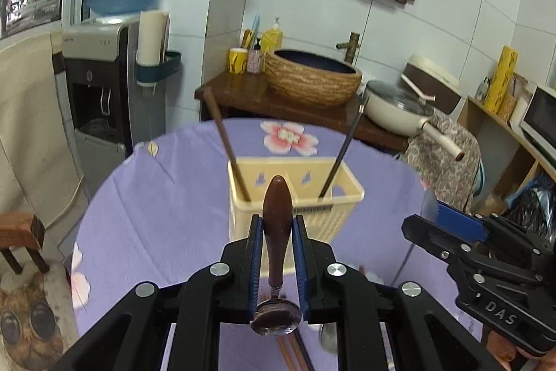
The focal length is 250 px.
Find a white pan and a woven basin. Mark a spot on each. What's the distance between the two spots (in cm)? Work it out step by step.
White pan: pixel (400, 108), depth: about 72.8 cm
Woven basin: pixel (312, 76), depth: about 76.5 cm
Gap in the image plane: about 30.9 cm
Depth gap = 76.5 - 72.8 = 3.7 cm
Straight-line distance = sqrt(gap in the image plane^2 + depth gap^2) = sqrt(30.9^2 + 3.7^2) = 31.1 cm
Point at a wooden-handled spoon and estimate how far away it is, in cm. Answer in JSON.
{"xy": [277, 220], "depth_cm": 11.9}
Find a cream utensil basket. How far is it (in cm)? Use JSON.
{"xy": [340, 220], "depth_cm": 27.5}
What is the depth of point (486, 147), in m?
1.023
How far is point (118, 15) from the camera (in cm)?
57.8
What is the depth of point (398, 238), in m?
0.407
